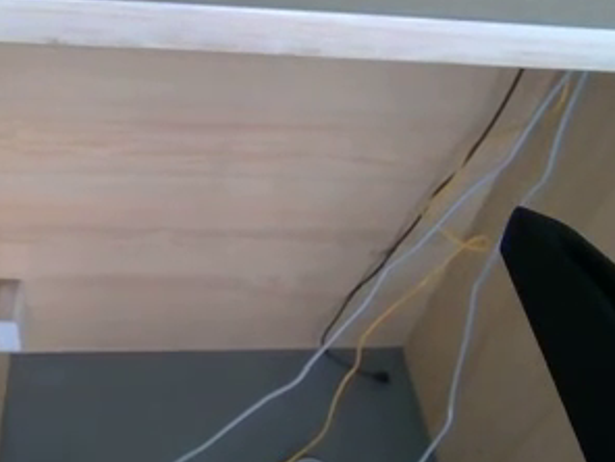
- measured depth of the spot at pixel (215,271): 1095 mm
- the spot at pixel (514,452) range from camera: 1027 mm
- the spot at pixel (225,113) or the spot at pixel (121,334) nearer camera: The spot at pixel (225,113)
